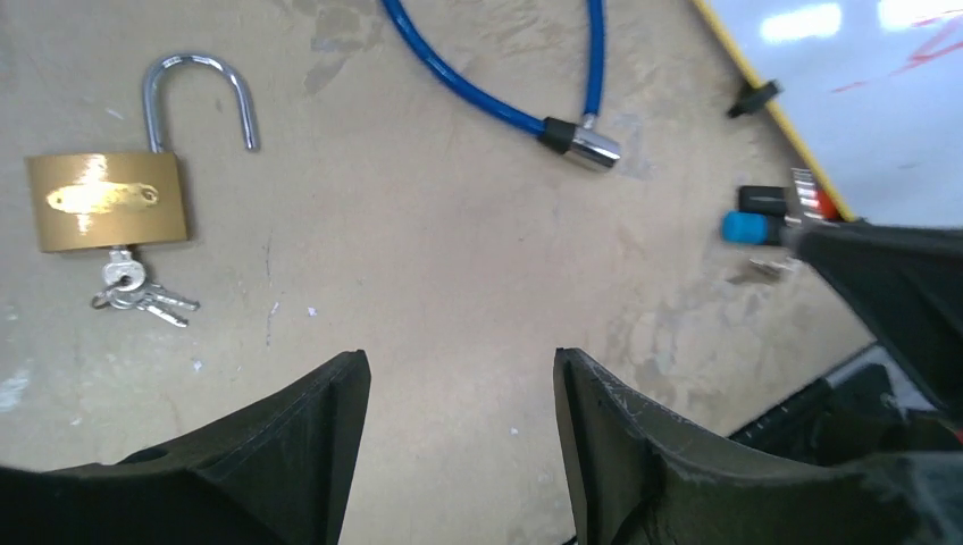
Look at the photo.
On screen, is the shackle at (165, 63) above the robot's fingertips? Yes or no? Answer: yes
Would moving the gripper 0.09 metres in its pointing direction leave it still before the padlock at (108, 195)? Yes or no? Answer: yes
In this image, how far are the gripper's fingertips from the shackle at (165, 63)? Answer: roughly 0.272 metres
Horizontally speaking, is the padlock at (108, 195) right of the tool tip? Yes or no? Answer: no
